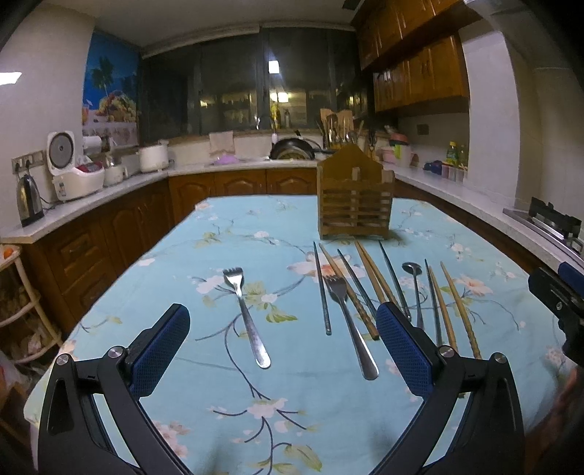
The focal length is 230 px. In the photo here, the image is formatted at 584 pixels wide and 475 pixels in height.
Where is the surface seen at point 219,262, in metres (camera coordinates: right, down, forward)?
(-0.116, 0.040, 0.348)

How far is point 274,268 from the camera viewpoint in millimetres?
334

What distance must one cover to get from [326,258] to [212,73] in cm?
226.8

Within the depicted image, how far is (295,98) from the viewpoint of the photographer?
5.974 feet

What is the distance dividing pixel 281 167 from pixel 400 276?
47.69 inches

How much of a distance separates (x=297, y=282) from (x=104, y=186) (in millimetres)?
1469

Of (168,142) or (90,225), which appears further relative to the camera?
(168,142)

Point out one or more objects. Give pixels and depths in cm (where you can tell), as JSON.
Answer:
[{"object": "light blue floral cloth", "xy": [292, 395], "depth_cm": 15.1}, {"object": "wooden slatted utensil holder", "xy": [355, 199], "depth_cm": 40.3}, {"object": "kettle", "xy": [28, 200]}, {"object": "wok", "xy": [292, 150], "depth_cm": 144.8}, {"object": "metal spoon", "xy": [415, 289], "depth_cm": 27.8}, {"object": "lone steel fork", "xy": [247, 316], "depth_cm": 24.0}]

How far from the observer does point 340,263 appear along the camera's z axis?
34.8cm

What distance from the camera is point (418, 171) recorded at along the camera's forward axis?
4.032 ft

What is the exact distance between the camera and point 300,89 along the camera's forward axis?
178.7 centimetres

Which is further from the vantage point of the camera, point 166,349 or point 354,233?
point 354,233

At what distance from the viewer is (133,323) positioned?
204mm

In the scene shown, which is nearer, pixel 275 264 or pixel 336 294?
pixel 336 294

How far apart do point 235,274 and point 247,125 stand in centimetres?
195.6

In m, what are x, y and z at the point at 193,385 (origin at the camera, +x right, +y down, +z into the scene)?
(-0.084, 0.128, 0.150)

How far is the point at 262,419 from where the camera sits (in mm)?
129

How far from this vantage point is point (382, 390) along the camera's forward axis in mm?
148
